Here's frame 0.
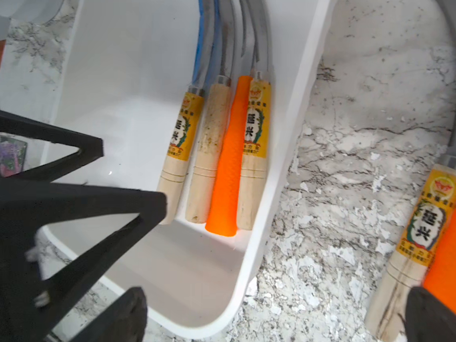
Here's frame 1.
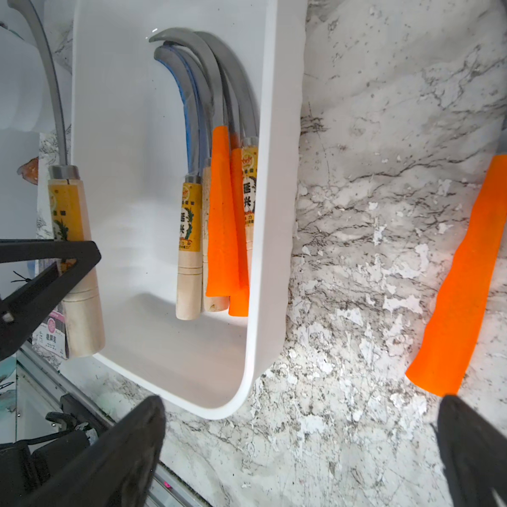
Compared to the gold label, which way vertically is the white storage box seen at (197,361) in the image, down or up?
down
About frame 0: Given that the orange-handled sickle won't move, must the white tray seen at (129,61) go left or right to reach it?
right
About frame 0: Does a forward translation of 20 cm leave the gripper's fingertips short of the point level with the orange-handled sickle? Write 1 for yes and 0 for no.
0
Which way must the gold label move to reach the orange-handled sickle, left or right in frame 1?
right
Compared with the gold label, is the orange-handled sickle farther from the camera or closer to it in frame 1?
closer
